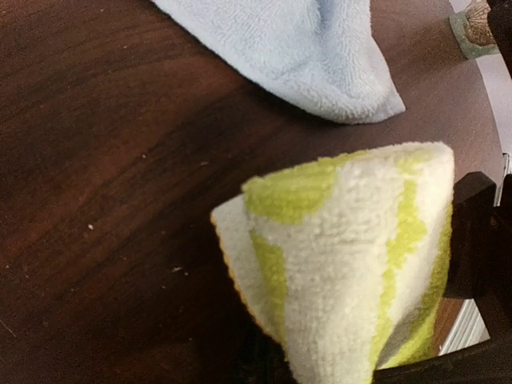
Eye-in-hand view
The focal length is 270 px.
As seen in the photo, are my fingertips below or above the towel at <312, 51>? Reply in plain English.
The fingertips appear below the towel at <312, 51> in the photo.
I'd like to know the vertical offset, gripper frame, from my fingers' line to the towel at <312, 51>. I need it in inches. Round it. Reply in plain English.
Move 4 in up.
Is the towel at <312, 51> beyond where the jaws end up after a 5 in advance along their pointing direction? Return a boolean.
False
